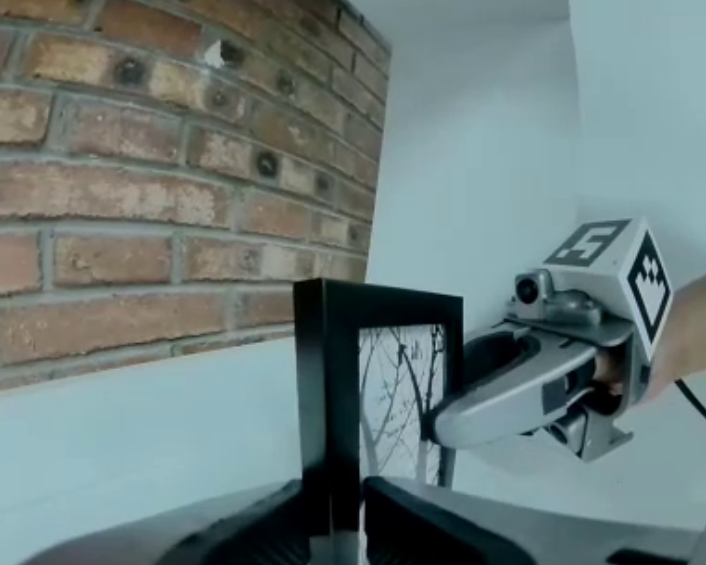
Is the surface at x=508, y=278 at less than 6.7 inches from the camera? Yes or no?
no

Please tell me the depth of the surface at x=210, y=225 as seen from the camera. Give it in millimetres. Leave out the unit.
291

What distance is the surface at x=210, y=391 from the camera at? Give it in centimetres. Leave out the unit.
21.2

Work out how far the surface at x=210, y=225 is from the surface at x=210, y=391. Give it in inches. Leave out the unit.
7.1

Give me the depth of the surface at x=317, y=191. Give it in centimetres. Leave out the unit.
42.1

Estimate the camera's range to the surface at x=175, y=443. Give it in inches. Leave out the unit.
7.0

